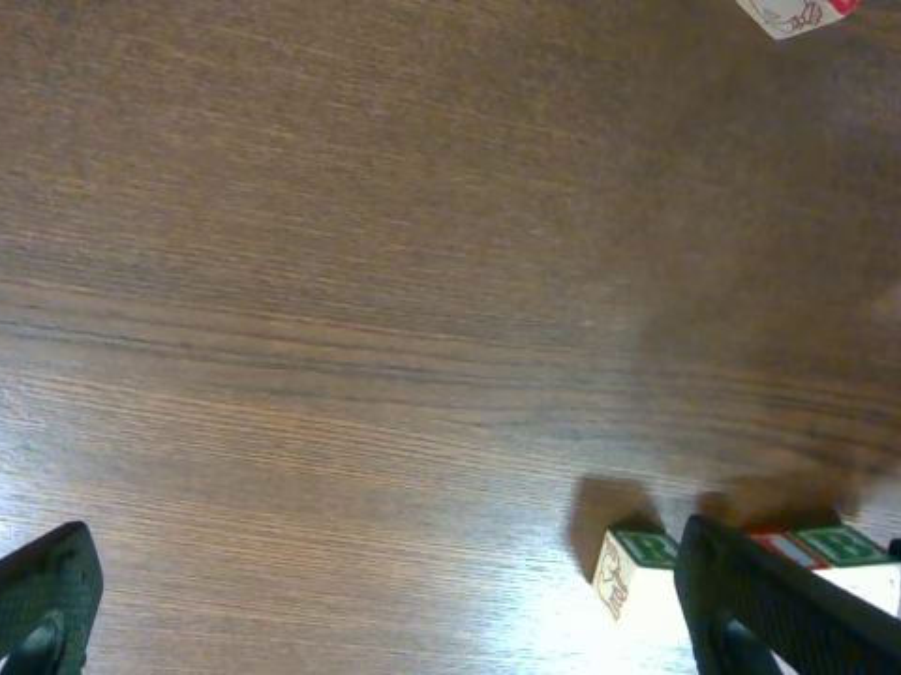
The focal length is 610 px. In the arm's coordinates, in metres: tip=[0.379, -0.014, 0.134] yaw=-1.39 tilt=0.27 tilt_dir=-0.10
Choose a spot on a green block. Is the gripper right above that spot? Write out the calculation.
Green block: pixel (838, 542)
Where the gripper would land: (361, 351)
Offset right in the picture ≈ 0.203 m
Offset up in the picture ≈ -0.082 m
Picture right, in the arm's axes = (cos(yaw), sin(yaw)) = (cos(-1.39), sin(-1.39)) = (0.180, -0.984)
Picture up, in the arm's axes = (-sin(yaw), cos(yaw)) = (0.984, 0.180)
Move = offset right × picture right + offset up × picture up = 0.203 × (0.180, -0.984) + (-0.082) × (0.984, 0.180) = (-0.044, -0.215) m
Target = tip + move = (0.379, -0.014) + (-0.044, -0.215) = (0.335, -0.229) m
Length of the move = √((-0.044)² + (-0.215)²) = 0.219 m
Lined up (within 0.02 m)? 0.219 ≥ 0.02, so no
